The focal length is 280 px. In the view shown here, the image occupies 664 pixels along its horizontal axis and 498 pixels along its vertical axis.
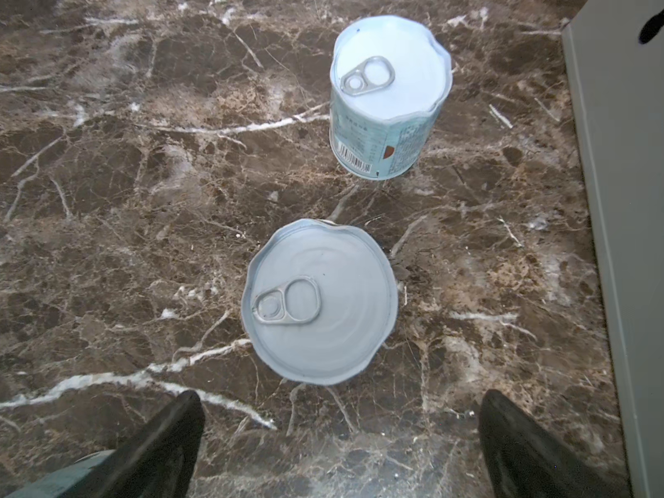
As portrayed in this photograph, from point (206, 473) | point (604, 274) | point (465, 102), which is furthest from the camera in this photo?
point (465, 102)

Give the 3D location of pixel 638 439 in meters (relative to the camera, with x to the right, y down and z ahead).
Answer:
(0.189, 0.109, 0.166)

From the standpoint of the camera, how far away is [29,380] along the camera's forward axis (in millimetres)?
183

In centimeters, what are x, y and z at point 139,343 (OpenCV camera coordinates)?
(-12.7, 5.9, 18.9)

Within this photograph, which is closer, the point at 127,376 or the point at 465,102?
the point at 127,376

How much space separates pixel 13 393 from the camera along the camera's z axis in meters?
0.182

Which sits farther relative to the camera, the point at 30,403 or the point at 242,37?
the point at 242,37

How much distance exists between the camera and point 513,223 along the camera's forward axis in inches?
8.20

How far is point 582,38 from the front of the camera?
9.03 inches

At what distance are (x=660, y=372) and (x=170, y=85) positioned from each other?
1.279ft

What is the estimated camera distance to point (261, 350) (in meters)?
0.129

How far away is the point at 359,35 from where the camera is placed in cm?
17.2

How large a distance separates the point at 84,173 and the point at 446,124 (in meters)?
0.288

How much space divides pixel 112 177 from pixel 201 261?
0.097 metres

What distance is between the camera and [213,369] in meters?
0.184

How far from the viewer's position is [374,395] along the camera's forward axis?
0.591ft

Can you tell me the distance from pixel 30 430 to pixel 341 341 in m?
0.206
